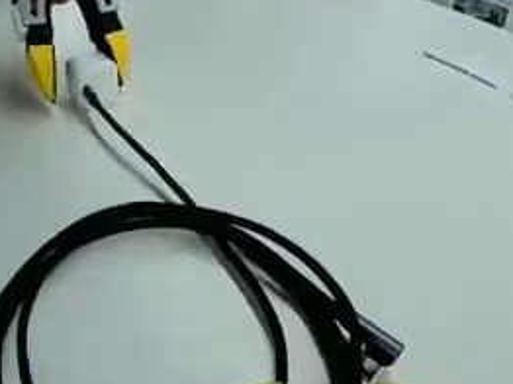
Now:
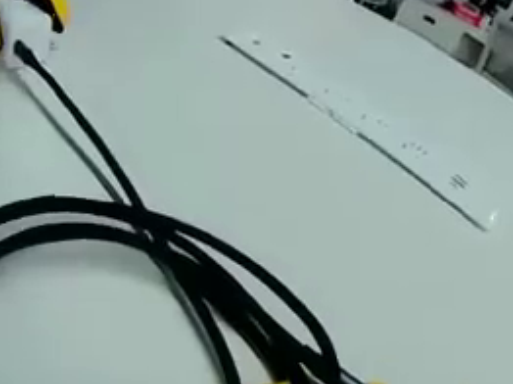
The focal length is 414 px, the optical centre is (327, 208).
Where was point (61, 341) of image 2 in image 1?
[445, 176]
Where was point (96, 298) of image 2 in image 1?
[451, 163]
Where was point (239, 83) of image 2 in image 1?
[450, 79]
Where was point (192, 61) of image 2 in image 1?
[415, 67]
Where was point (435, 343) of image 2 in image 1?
out of view
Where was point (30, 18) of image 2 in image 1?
moved
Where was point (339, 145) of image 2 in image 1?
out of view
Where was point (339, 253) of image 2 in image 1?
out of view
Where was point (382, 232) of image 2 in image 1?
out of view
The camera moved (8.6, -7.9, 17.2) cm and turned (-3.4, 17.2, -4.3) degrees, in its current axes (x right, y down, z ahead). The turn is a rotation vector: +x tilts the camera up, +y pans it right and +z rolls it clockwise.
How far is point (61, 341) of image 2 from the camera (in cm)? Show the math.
Same point in image 1: (445, 176)
Lens distortion: too large to triangulate
Depth ~ 11.1 cm
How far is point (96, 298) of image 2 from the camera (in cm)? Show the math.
Same point in image 1: (451, 163)
Lens distortion: too large to triangulate
Depth ~ 12.9 cm
